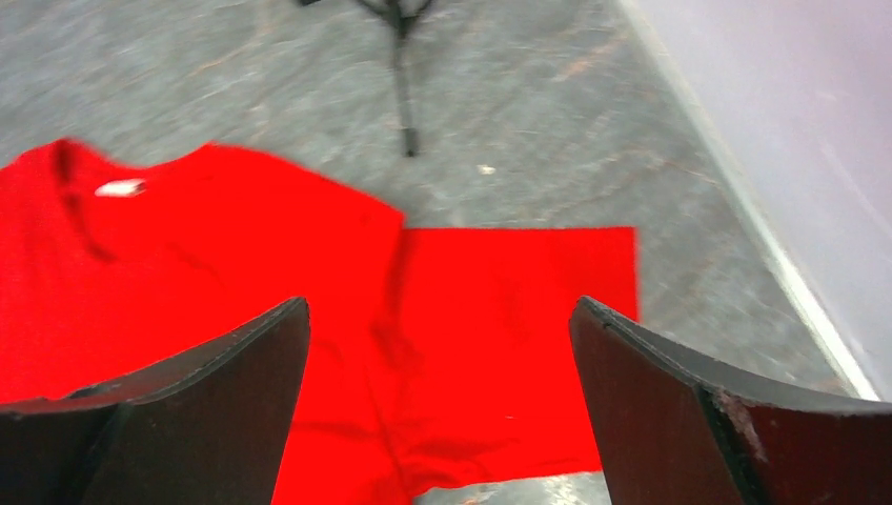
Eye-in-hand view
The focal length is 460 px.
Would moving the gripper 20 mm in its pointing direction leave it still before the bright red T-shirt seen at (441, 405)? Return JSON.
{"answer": true}
